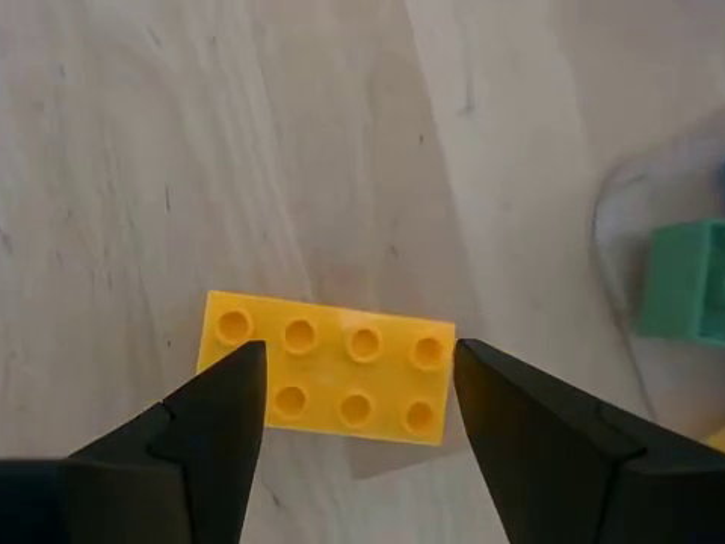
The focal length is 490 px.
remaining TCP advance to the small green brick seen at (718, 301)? 2.2 centimetres
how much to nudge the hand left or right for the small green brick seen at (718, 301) 9.6 centimetres right
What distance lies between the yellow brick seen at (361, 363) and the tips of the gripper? 1.6 centimetres
